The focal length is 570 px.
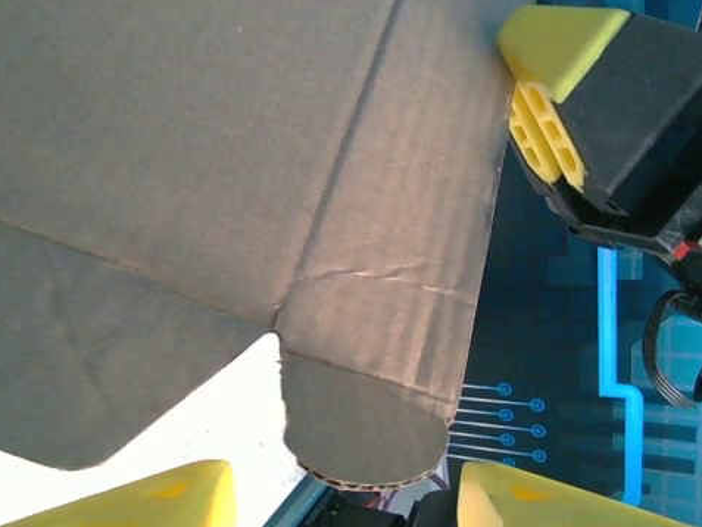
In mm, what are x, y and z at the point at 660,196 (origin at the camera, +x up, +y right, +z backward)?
(22, 104, -194)

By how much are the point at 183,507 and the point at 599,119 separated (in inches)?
6.72

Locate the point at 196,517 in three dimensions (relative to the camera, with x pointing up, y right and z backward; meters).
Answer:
(-0.032, -0.020, -0.072)

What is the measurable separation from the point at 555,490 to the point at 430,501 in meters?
0.394

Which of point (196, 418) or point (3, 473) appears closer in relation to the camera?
point (3, 473)

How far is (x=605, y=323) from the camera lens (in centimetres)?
62.7

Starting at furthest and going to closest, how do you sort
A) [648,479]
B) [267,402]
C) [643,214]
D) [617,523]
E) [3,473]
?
[648,479]
[267,402]
[3,473]
[643,214]
[617,523]

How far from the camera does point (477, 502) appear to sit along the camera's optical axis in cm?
8.1

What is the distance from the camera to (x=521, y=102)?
0.698 feet

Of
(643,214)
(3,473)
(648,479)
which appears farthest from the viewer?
(648,479)

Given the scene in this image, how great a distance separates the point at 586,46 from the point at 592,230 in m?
0.069

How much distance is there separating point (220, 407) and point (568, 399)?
0.460 m

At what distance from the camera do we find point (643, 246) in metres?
0.196

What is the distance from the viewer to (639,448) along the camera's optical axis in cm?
59.2

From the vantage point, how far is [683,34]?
0.178 meters

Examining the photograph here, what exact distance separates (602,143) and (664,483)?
537 millimetres

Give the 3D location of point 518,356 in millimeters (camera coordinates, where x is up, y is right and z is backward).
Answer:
(-112, 201, -690)

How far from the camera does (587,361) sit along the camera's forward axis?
64.9 centimetres

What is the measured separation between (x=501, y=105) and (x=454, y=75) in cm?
2.1

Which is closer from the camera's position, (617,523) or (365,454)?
(617,523)

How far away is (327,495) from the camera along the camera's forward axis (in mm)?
472

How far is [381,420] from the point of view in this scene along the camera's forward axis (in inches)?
5.68

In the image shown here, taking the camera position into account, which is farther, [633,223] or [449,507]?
[449,507]
